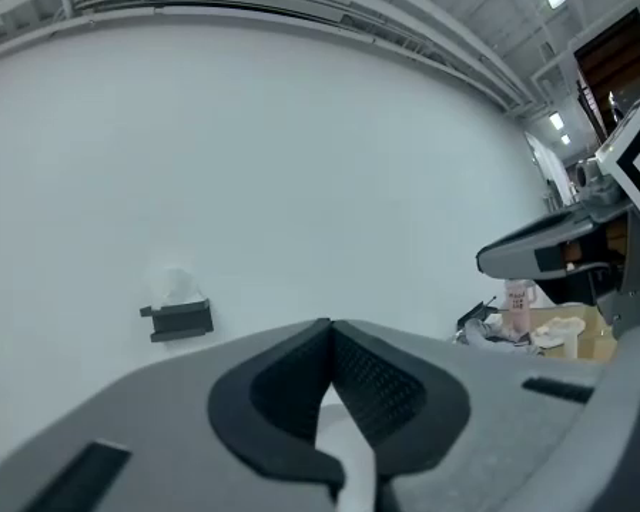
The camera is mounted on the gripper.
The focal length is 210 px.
### Need depth of point [374, 91] from the camera. Tell me briefly.
101.1 centimetres from the camera.

### Which one is less deep in the scene, point [476, 159] or point [190, 54]? Tell me briefly.
Point [190, 54] is the nearer one.

### Please tell me the depth of point [280, 89] as seen from the camera. Tell me briefly.
Close to 78.7 centimetres.

### farther from camera: point [509, 220] or point [281, 211]? Tell me briefly.
Point [509, 220] sits farther back.

### Distance of point [357, 79] from the lens? Tell me briefly.
Point [357, 79] sits about 98.3 centimetres away.

### Find the real distance, not the image one, between point [476, 159] and point [374, 91]. Tell me briefly.
97.3 centimetres

